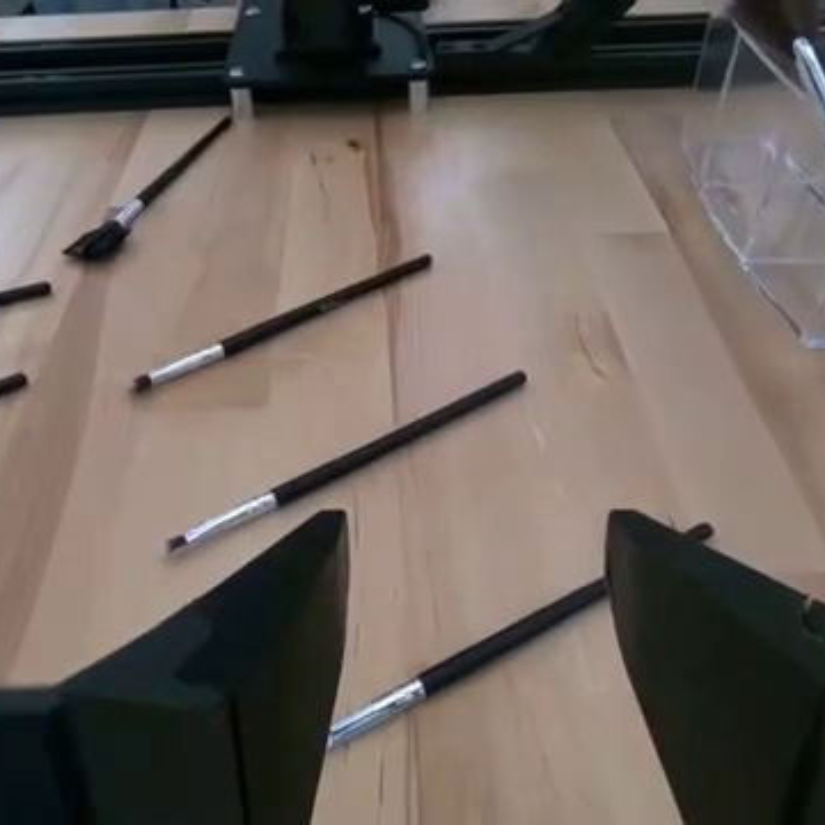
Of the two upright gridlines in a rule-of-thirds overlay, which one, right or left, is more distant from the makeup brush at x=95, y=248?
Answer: right
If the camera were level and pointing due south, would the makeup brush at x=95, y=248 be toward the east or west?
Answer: east
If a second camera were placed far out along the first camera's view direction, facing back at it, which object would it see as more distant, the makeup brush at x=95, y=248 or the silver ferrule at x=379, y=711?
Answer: the silver ferrule
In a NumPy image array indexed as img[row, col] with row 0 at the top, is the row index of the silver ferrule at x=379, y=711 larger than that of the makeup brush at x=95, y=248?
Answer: yes
